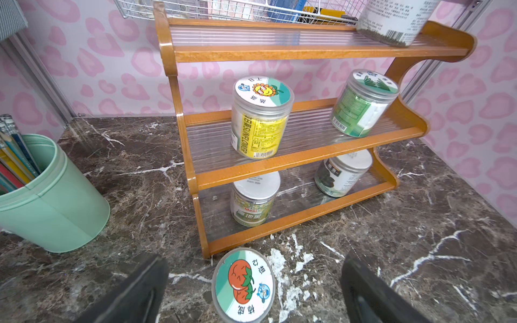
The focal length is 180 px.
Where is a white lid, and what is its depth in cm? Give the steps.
Position in the image: (259, 187)
Opposite edges: (239, 192), (280, 182)
Span in the image = √((280 − 239)² + (192 − 182)²) = 42 px
Real span ≈ 6.9 cm
Depth = focal length × real span ÷ span in the image = 180 × 6.9 ÷ 42 = 29.6 cm
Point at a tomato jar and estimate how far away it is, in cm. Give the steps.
Position in the image: (243, 280)
Opposite edges: (211, 285), (275, 285)
Span in the image = 275 − 211 = 64 px
Real span ≈ 8.2 cm
Depth = focal length × real span ÷ span in the image = 180 × 8.2 ÷ 64 = 23.1 cm
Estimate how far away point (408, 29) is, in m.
0.24
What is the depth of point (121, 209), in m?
0.36
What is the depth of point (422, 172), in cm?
53.4
